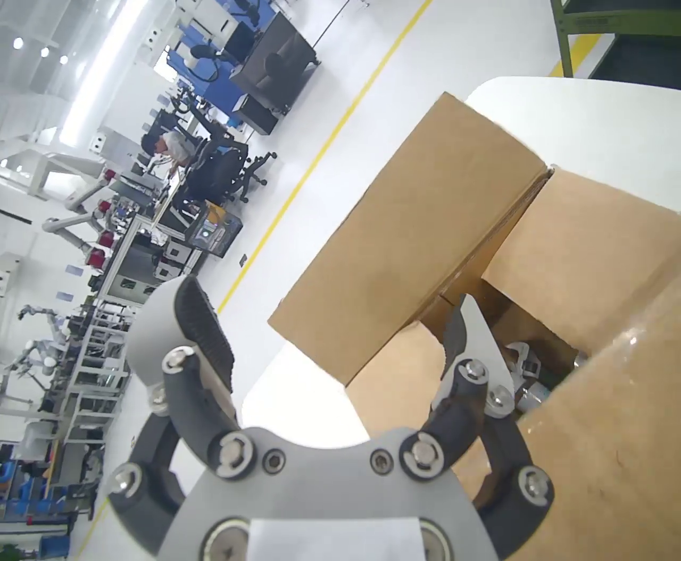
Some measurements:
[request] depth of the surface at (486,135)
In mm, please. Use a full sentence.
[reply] The camera is separated from the surface at (486,135) by 233mm.
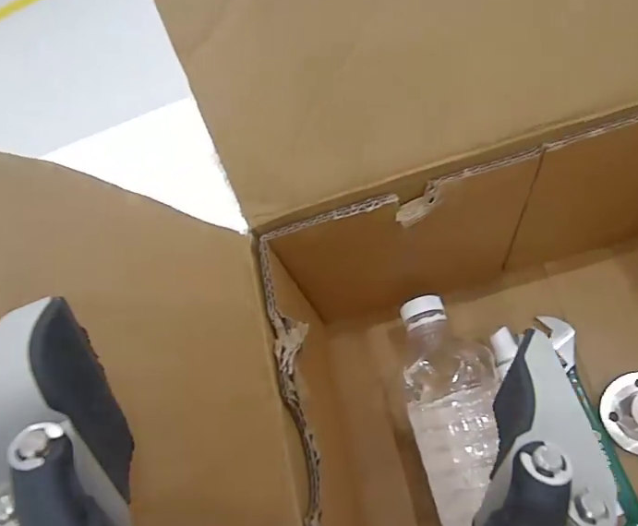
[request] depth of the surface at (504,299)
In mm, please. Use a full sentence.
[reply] The camera is separated from the surface at (504,299) by 346mm.
